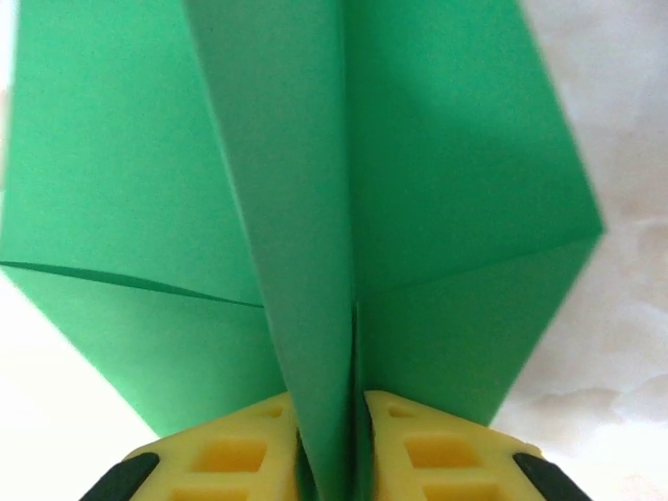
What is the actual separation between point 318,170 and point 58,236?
0.210 feet

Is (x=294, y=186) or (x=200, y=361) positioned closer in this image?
(x=294, y=186)

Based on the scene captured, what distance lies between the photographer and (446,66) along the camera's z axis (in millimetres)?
83

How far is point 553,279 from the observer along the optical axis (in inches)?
3.59

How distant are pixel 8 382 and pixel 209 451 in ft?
0.255

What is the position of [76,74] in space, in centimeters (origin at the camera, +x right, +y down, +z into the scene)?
(-5.6, -3.9, 8.8)

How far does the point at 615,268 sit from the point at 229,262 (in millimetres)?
85

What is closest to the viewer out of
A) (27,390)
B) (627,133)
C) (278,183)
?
(278,183)

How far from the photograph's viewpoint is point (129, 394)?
101 mm

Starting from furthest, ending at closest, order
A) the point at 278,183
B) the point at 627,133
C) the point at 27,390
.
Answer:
the point at 27,390 > the point at 627,133 > the point at 278,183

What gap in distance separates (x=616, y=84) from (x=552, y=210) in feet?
0.091

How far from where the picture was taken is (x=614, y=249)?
0.294ft

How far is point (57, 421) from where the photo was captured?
11.0 centimetres

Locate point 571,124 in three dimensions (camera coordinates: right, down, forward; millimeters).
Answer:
(50, -27, 85)

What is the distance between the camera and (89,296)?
94mm

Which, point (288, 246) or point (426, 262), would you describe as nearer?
point (288, 246)

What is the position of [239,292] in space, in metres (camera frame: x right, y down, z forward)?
(-0.021, 0.008, 0.090)

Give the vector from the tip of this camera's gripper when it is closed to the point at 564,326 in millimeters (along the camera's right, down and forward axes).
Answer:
(52, -19, 1)

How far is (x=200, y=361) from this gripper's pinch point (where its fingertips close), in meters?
0.033

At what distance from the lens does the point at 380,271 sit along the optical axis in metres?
0.092

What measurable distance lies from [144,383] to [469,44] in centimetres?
10.5

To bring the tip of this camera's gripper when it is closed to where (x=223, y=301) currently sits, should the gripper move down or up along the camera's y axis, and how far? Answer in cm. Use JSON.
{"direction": "up", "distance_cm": 2.5}

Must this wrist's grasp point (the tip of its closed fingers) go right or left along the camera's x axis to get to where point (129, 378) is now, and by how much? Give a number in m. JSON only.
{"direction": "left", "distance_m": 0.050}

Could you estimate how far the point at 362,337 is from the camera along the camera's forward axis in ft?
0.303

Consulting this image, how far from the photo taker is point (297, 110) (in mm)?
63

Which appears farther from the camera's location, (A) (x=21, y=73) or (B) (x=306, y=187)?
(A) (x=21, y=73)

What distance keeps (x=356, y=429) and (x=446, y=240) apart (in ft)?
0.149
